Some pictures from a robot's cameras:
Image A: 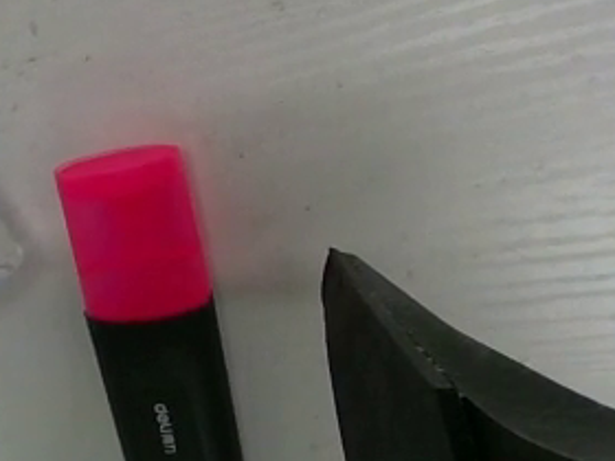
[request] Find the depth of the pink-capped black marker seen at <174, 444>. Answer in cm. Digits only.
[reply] 18.5
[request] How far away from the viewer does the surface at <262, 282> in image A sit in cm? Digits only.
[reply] 18.7
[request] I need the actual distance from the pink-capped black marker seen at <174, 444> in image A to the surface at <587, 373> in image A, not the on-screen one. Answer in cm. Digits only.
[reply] 8.7
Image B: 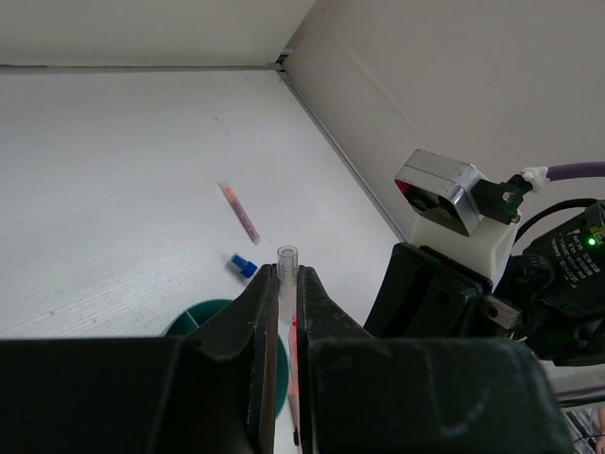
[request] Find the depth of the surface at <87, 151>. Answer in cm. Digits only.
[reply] 51.1
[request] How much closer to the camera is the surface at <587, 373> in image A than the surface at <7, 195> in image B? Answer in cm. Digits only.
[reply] 23.7
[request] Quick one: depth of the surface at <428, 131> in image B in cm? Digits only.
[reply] 80.3
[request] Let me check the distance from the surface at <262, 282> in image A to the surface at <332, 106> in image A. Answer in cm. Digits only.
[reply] 4.1
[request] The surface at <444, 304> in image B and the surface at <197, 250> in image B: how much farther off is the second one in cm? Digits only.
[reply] 33.8
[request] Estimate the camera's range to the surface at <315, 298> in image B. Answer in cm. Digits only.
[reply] 10.4
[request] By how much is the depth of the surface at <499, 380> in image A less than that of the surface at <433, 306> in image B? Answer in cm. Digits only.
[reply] 10.4
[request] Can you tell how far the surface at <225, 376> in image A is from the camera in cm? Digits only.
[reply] 18.6
